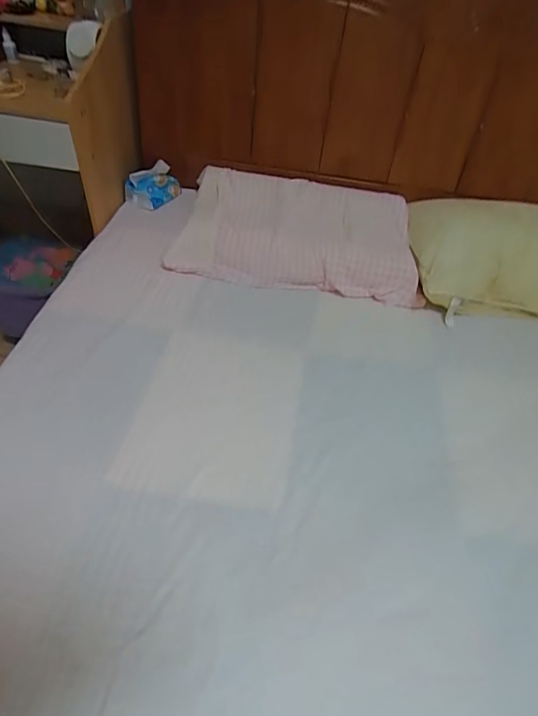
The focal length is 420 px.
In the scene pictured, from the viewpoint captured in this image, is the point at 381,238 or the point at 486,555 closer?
the point at 486,555

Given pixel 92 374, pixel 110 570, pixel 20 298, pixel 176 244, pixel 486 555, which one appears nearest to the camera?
pixel 110 570

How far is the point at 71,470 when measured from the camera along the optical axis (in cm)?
67.9

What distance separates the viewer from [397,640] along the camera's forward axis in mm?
564

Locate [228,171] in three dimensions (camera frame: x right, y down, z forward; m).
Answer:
(-0.111, -0.510, 1.142)

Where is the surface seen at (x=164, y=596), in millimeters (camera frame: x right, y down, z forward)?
(-140, 319, 561)

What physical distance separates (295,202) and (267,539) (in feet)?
2.587

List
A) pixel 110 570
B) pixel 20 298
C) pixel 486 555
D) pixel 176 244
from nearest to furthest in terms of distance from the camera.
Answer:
pixel 110 570 < pixel 486 555 < pixel 176 244 < pixel 20 298

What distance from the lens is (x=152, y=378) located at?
2.666 feet

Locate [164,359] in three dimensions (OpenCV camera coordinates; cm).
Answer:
(-21.3, 0.2, 85.1)

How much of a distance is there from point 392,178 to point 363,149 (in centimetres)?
11.0

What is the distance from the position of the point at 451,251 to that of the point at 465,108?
38.0cm

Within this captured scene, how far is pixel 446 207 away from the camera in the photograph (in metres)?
1.123

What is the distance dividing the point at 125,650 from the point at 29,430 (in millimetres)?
379

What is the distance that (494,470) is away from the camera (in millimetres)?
754

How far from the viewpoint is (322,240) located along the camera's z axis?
39.42 inches

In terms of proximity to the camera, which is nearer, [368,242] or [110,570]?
[110,570]

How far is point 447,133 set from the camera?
106.9cm

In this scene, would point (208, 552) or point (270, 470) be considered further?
point (270, 470)

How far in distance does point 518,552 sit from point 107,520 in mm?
659

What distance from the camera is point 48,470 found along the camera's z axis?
673mm

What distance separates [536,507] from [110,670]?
27.24 inches

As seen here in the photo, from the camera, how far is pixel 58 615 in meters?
0.534
